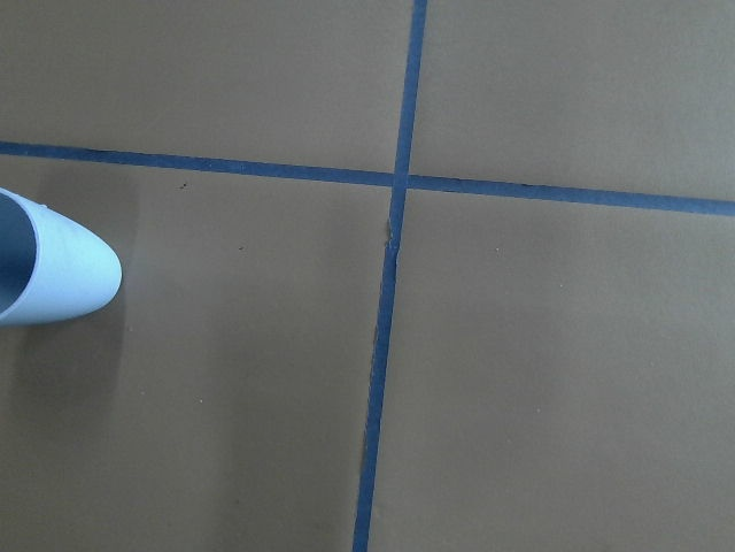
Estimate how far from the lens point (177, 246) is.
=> 0.389 metres or so.
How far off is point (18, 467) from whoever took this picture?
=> Depth: 0.381 metres.
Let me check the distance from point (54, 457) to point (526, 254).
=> About 0.365 metres, straight-line.
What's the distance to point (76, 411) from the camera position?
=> Looks like 0.382 metres.
